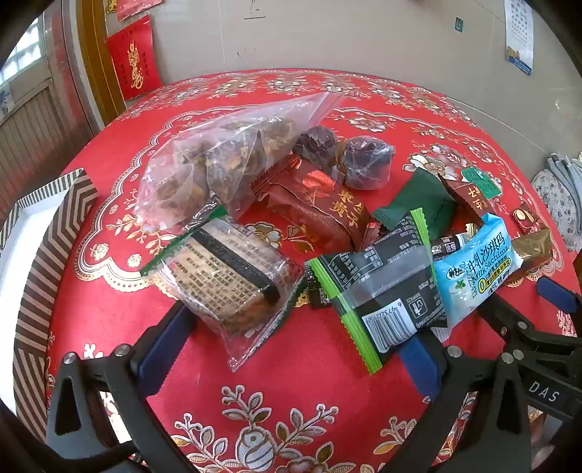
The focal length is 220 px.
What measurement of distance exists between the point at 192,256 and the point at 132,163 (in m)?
0.19

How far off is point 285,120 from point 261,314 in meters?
0.10

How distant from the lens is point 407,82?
1.449 feet

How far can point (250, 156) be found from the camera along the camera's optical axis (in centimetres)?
11.8

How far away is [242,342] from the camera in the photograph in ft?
0.31

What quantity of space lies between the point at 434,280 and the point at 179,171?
0.14 m

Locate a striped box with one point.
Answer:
[44,262]

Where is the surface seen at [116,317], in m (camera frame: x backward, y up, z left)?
(-0.104, -0.049, 0.108)

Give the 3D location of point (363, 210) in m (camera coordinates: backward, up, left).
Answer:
(-0.130, 0.018, -0.046)

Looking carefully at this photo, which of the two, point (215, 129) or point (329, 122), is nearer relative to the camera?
point (215, 129)

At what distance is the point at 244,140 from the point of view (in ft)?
0.37

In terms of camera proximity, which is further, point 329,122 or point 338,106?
point 338,106

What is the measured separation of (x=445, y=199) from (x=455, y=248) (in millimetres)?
57

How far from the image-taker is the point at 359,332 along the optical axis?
87 mm

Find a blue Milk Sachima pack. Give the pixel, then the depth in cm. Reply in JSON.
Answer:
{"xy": [473, 262], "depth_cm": 9.1}

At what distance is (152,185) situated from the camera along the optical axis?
105 mm

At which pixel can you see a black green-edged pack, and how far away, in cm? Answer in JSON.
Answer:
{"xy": [382, 287], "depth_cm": 8.8}

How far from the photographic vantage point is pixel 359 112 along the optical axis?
10.35 inches

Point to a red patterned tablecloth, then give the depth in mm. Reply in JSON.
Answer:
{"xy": [291, 371], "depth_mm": 94}

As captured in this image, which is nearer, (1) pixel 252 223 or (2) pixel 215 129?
(2) pixel 215 129

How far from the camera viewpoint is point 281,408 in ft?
0.27

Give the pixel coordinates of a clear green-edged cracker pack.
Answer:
(233, 277)
